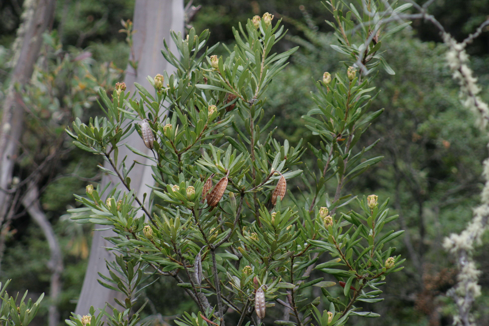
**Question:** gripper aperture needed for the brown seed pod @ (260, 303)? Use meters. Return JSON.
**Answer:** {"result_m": 0.016}

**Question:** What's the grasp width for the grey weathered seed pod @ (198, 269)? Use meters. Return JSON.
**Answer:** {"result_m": 0.014}

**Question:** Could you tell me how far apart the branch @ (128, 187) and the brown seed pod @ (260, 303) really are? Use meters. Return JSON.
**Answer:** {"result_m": 0.341}

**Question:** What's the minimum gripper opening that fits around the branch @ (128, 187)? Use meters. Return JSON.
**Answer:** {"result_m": 0.005}

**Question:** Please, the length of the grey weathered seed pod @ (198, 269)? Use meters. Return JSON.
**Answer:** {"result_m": 0.068}

